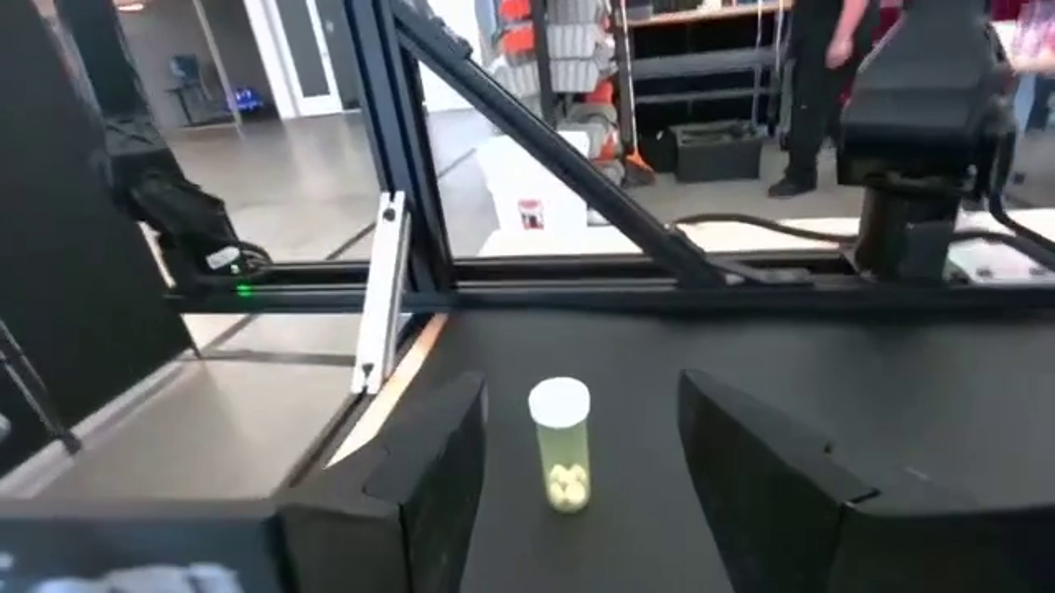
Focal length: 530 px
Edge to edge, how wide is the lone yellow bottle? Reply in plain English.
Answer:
Somewhere near 2.2 centimeters.
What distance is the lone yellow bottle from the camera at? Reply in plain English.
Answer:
23.8 centimeters.
